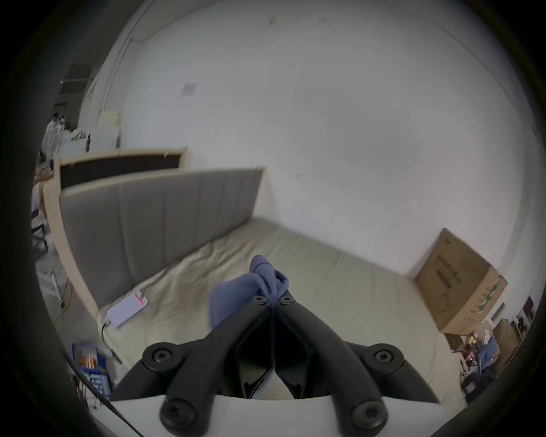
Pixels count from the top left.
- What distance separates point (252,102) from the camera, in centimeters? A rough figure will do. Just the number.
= 103
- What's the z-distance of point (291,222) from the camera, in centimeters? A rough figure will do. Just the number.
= 120
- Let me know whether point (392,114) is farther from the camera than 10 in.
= Yes
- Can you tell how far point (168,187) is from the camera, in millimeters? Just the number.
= 431
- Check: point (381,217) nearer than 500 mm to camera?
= No
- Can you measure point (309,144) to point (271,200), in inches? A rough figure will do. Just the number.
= 19
